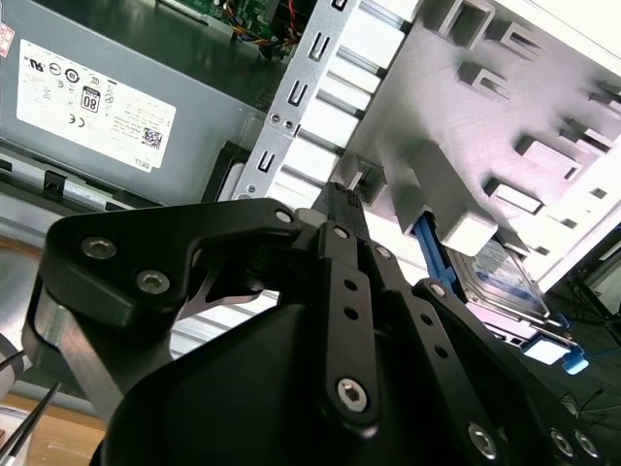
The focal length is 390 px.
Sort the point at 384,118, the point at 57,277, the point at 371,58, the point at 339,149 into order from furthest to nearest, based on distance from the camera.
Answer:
the point at 339,149
the point at 384,118
the point at 371,58
the point at 57,277

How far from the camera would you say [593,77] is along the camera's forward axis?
321mm

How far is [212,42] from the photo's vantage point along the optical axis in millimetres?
302

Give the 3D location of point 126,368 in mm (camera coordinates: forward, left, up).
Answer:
(68, 33, -25)

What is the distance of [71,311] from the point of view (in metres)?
0.073

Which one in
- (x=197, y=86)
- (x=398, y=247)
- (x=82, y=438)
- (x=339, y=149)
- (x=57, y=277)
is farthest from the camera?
(x=82, y=438)

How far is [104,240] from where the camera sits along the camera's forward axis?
78 mm

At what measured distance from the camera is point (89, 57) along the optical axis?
186mm

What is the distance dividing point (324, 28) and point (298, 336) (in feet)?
0.442

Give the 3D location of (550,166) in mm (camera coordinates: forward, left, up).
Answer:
(354, -224, 60)

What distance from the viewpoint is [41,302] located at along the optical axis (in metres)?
0.077

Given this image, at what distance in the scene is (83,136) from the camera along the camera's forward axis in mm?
207

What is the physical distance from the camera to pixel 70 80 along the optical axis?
0.628ft

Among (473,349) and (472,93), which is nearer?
(473,349)

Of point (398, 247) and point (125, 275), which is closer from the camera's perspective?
point (125, 275)

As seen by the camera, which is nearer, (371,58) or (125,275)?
(125,275)

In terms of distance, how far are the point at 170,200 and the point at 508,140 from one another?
30.2 cm

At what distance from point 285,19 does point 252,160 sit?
67mm

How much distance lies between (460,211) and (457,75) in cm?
14.9

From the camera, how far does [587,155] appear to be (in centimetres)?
35.6

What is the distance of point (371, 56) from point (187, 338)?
40.5cm

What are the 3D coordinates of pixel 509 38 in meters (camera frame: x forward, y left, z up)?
(0.296, -0.156, 0.150)

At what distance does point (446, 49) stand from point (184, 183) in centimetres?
24.1
